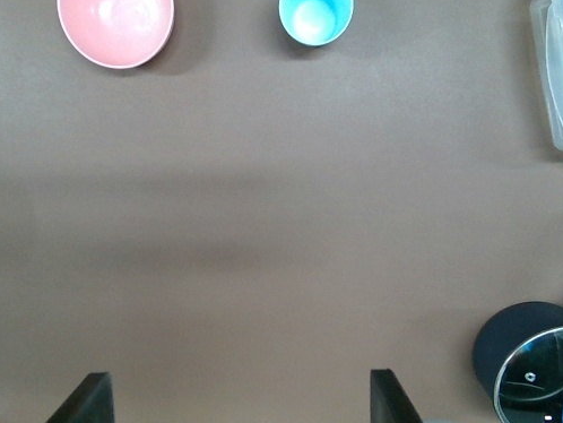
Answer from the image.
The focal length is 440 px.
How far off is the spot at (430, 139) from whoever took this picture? The depth is 55.4 centimetres.
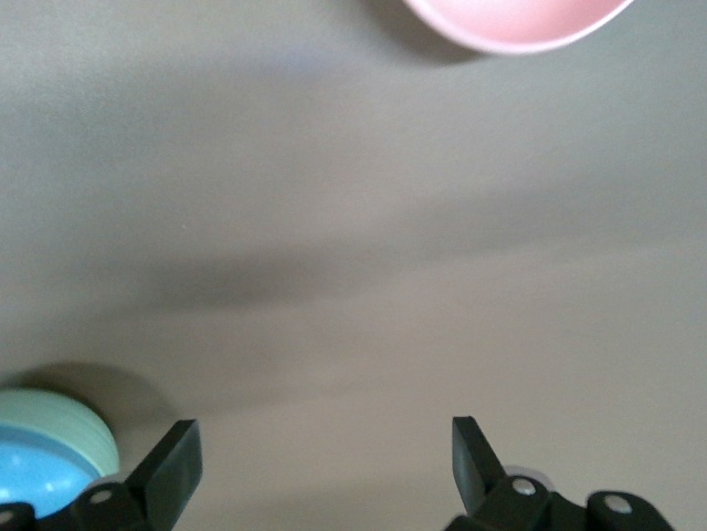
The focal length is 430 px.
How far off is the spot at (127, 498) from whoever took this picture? The depth is 10.2 centimetres.
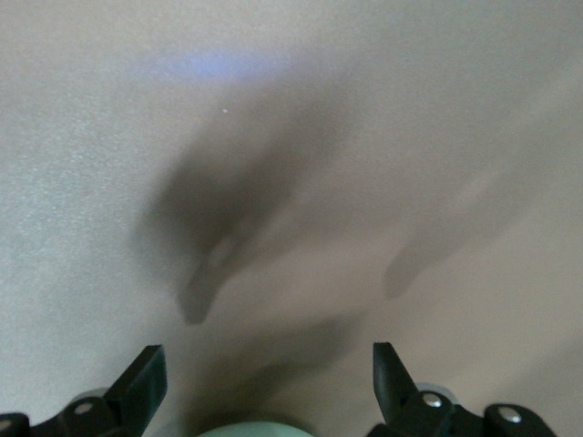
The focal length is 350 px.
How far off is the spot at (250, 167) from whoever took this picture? The depth is 13.1 centimetres.
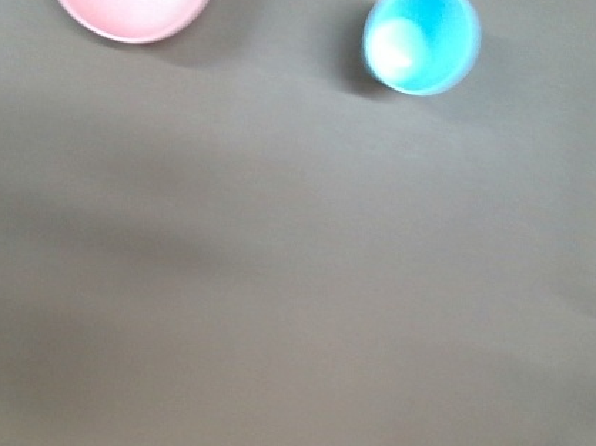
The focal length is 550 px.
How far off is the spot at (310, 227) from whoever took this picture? The depth is 51.5 centimetres.
